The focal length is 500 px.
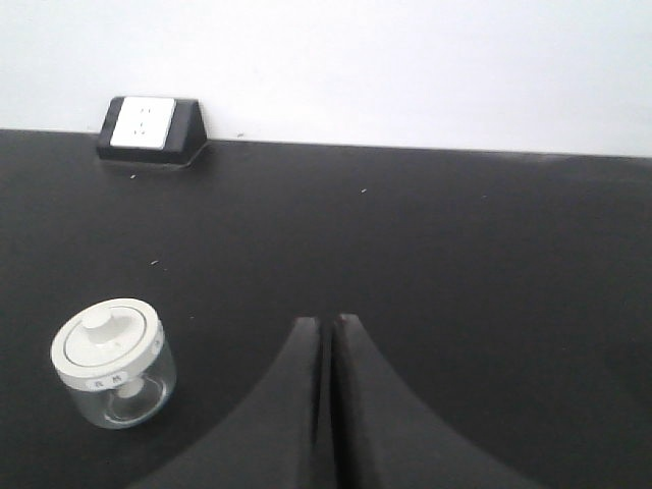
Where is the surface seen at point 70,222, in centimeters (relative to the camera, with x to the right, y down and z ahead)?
(-33.3, -0.5, 66.4)

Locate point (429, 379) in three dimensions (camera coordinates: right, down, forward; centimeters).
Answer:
(9.2, 13.5, 44.2)

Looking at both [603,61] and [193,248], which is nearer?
[193,248]

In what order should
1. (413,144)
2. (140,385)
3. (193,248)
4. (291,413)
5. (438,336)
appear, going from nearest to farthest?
(291,413), (140,385), (438,336), (193,248), (413,144)

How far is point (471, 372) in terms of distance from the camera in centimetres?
44.6

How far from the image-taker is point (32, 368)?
476 mm

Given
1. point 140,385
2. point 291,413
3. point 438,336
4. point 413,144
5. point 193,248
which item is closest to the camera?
point 291,413

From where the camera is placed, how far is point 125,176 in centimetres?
75.4

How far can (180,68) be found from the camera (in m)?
0.776

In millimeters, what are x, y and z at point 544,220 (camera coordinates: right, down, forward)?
(269, -7, 618)

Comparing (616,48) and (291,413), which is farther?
(616,48)

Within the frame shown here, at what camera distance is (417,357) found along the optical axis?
0.462 meters

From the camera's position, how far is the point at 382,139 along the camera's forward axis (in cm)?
78.5

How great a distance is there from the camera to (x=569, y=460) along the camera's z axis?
37.8 cm

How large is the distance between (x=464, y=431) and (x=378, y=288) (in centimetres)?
17.3

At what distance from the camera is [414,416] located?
0.077 m

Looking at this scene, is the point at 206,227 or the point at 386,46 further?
the point at 386,46

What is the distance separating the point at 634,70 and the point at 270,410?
0.746 meters

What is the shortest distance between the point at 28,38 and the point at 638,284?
90.2 centimetres

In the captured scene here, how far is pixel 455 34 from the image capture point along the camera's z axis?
668mm

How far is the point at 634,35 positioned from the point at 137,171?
70.0 centimetres

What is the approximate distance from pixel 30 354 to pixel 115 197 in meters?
0.274

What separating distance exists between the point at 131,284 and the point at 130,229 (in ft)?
0.357
